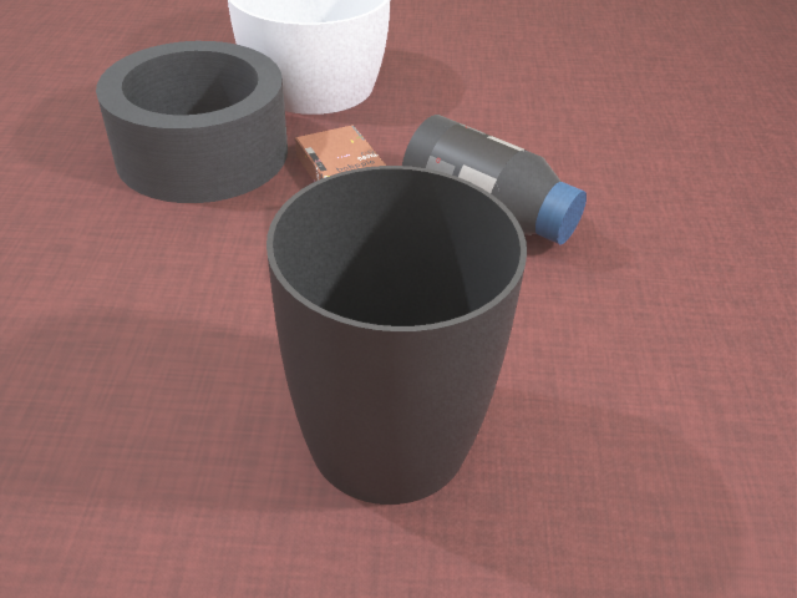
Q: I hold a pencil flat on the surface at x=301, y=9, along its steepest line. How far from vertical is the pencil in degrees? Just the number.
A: 8
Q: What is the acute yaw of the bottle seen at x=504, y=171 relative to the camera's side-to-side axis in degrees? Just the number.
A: 37
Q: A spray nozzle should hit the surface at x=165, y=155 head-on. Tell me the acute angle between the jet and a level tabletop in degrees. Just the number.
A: 0
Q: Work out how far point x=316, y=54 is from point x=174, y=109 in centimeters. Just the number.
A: 9.7
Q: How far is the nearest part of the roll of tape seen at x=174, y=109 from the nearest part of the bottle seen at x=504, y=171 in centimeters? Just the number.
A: 7.8
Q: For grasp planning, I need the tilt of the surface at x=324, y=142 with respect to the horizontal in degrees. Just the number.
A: 0
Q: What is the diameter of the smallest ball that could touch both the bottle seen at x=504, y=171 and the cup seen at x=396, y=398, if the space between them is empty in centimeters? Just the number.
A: 9.6
